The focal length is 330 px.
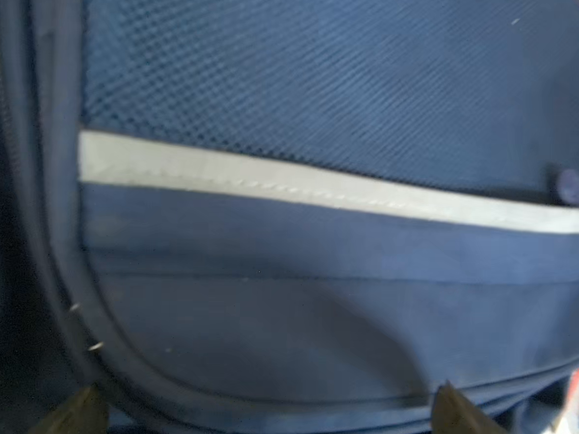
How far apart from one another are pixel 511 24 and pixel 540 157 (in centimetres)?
5.0

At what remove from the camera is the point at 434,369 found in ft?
0.352

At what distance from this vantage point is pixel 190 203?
0.249 ft

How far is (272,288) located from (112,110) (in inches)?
2.20

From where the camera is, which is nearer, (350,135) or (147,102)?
(147,102)

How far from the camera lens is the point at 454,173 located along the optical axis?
111 millimetres

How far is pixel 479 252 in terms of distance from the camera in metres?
0.116

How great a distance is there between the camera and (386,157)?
0.097m

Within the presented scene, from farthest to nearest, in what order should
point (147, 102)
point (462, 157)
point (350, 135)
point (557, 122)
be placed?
point (557, 122) → point (462, 157) → point (350, 135) → point (147, 102)

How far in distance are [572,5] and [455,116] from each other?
4.15 inches

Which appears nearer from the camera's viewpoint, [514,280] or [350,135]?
[350,135]

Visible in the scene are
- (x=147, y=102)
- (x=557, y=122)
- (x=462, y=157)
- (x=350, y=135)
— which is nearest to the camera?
(x=147, y=102)

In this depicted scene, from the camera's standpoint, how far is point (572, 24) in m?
0.158

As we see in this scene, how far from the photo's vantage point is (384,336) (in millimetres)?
102

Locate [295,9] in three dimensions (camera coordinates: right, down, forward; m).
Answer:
(0.001, -0.049, 0.083)

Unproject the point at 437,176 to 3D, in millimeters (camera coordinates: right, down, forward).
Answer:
(46, -12, 107)

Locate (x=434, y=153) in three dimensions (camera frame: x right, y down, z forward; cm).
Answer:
(4.5, -1.9, 10.6)

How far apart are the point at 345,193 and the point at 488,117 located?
0.226ft

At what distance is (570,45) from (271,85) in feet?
0.520

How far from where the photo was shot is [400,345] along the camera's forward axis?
0.341 ft

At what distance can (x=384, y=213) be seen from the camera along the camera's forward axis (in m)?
0.097
